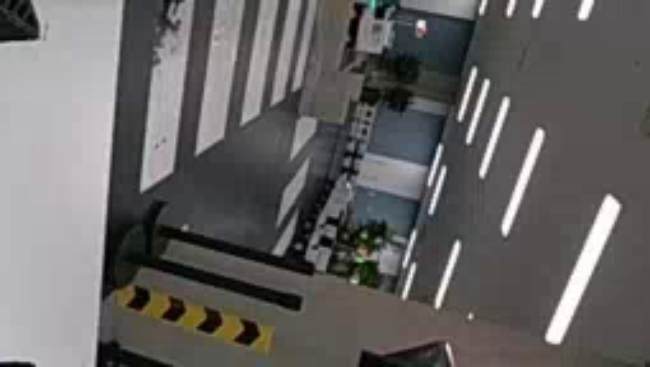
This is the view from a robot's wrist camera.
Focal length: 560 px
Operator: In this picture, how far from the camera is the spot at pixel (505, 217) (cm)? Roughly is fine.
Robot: Looks like 680 cm.
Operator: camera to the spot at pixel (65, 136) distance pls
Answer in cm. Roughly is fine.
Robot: Roughly 54 cm from the viewpoint.
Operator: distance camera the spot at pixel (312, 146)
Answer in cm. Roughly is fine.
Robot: 894 cm or so.
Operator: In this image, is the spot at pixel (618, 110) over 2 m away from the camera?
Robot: Yep.
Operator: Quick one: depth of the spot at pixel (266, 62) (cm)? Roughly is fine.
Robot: It's roughly 452 cm from the lens.
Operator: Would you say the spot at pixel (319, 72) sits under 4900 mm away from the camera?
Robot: Nope.
